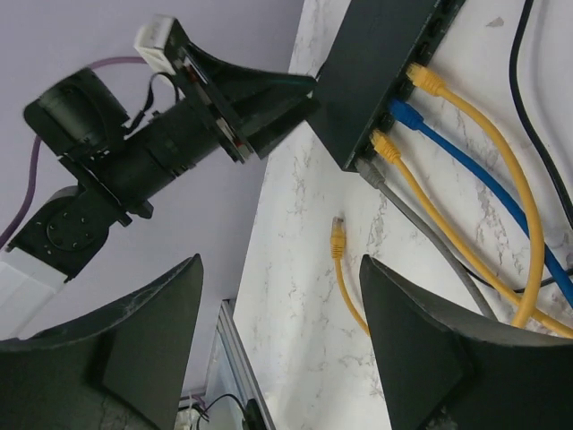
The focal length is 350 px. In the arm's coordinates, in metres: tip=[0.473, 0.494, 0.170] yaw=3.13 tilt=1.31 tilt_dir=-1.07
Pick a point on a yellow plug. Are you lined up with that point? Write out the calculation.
Yellow plug: pixel (421, 75)
Spot straight below the gripper: (494, 262)
Error right in the image ≈ -0.028 m
Error up in the image ≈ 0.135 m
Image right, in the arm's axes = (cos(yaw), sin(yaw)) = (cos(3.13), sin(3.13)) = (-1.000, 0.012)
Image up, in the arm's axes = (-sin(yaw), cos(yaw)) = (-0.012, -1.000)
Move = error right * image right + error up * image up = -0.028 * (-1.000, 0.012) + 0.135 * (-0.012, -1.000) = (0.026, -0.135) m
New position = tip + move = (0.473, 0.494) + (0.026, -0.135) = (0.499, 0.359) m
Distance to move = sqrt(0.026^2 + (-0.135)^2) = 0.137 m
Lined up (within 0.02 m)? 0.137 >= 0.02, so no
